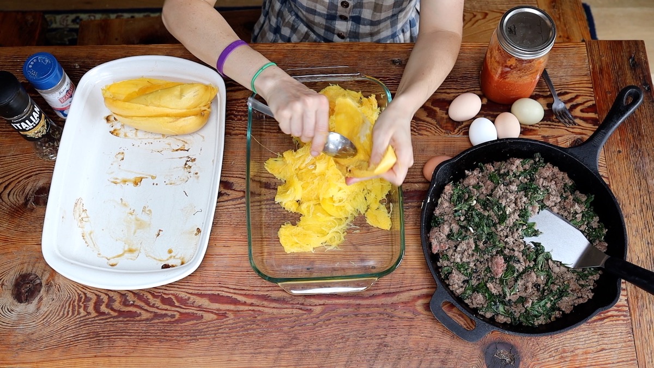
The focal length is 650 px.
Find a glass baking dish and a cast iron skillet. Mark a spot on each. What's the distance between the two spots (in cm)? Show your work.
Glass baking dish: pixel (268, 214), depth ≈ 97.4 cm
Cast iron skillet: pixel (583, 182), depth ≈ 94.4 cm
Offset in the image plane ≈ 46.3 cm
Depth offset = 97.4 - 94.4 = 3.0 cm
Distance = √(offset in the image plane² + depth offset²) = √(46.3² + 3.0²) = 46.4 cm
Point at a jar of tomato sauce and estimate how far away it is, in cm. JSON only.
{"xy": [516, 54], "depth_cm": 92.3}
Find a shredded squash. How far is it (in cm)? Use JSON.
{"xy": [328, 179], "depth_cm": 95.8}
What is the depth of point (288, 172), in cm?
98.5
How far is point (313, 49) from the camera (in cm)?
107.6
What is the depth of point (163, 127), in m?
1.007
